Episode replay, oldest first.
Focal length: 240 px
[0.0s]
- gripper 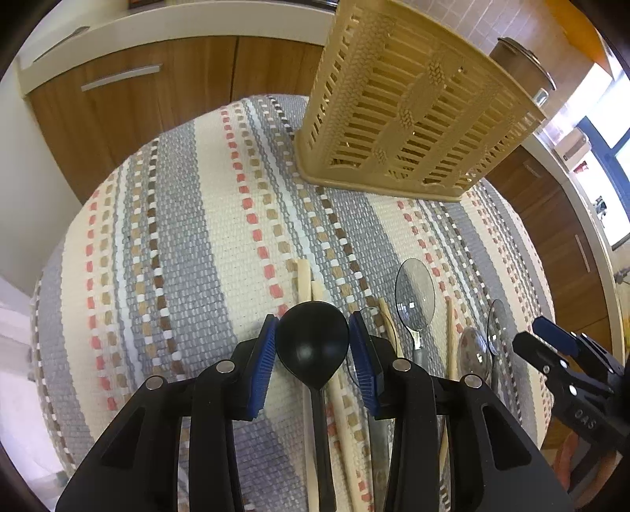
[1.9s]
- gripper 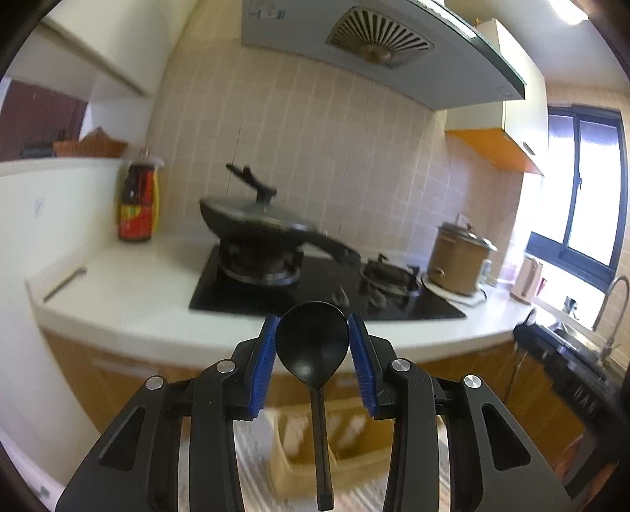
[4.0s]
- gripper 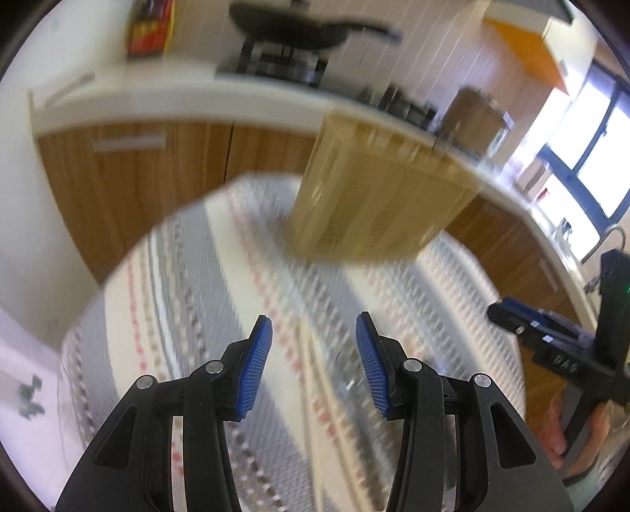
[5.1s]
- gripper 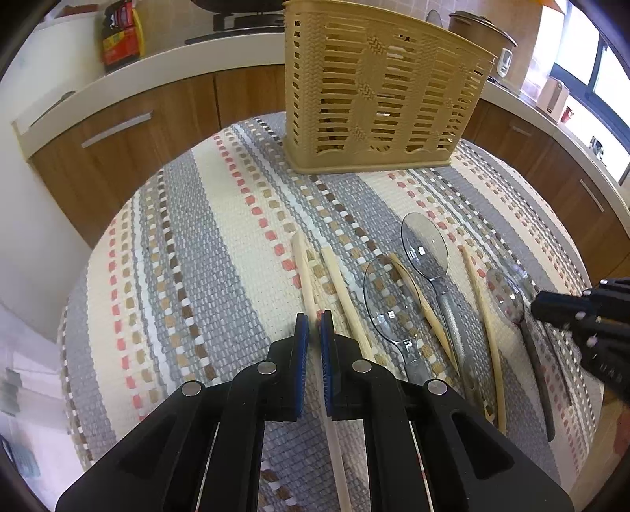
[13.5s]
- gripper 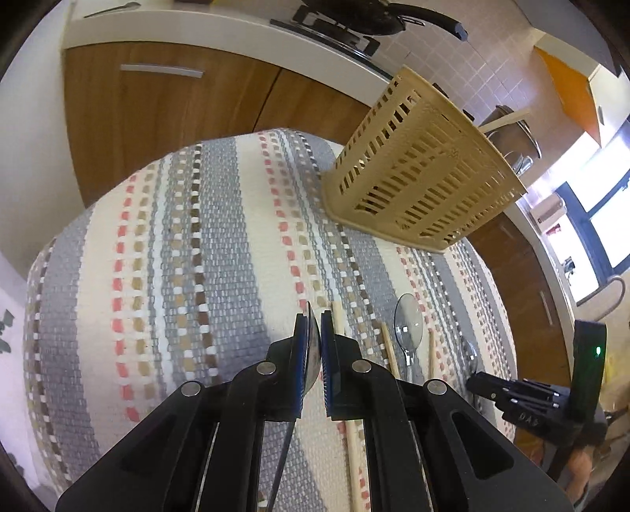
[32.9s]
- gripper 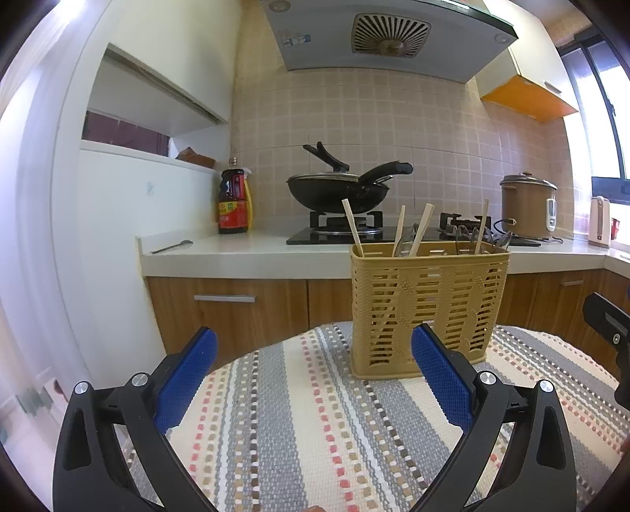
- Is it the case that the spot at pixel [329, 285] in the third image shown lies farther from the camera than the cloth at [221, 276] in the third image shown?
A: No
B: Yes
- B
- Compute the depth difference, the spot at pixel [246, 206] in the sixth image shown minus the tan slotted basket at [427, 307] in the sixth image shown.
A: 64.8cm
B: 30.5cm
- A
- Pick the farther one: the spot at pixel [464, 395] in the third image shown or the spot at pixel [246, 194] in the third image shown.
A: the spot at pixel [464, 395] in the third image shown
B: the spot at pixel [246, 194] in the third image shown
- B
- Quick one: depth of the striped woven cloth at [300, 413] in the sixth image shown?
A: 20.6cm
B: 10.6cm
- A
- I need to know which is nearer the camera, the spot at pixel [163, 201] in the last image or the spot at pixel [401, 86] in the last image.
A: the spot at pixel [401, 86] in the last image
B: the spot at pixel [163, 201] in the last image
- B
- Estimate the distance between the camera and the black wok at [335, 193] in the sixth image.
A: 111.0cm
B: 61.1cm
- B
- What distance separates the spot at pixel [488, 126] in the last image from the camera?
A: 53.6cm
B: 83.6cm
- B
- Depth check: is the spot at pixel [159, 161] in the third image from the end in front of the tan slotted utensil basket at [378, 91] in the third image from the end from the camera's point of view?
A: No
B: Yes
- A
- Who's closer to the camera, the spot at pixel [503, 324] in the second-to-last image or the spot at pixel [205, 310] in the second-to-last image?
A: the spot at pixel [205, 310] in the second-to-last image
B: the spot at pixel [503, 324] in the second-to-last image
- A
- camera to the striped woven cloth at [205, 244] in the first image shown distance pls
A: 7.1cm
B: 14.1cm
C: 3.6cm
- B
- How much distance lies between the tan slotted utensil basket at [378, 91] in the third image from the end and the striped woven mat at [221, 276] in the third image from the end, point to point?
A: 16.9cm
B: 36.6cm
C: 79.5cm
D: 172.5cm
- A
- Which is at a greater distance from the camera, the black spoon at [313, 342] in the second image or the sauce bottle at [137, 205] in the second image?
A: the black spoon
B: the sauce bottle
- B
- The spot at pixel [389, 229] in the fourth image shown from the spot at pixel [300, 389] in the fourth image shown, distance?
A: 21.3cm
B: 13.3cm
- B
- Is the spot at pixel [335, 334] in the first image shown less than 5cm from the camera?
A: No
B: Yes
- A
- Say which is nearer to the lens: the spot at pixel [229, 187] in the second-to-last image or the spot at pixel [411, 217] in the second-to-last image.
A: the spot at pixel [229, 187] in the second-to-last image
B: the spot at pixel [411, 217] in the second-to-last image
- A
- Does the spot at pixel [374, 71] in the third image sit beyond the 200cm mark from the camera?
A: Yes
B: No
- B
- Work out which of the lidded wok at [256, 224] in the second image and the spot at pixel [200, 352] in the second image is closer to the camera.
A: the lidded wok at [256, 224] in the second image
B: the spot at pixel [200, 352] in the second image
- B
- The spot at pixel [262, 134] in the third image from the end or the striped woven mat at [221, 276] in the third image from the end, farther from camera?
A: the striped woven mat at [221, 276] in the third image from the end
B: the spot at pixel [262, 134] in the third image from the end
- B
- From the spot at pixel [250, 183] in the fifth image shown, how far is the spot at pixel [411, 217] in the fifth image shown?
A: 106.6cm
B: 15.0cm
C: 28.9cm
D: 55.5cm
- B
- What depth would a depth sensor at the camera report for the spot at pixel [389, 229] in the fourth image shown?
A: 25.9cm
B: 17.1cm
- B
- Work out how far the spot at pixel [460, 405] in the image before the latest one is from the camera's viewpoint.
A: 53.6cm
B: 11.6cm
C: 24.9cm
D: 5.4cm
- D
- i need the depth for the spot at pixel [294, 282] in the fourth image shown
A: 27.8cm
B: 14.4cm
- B
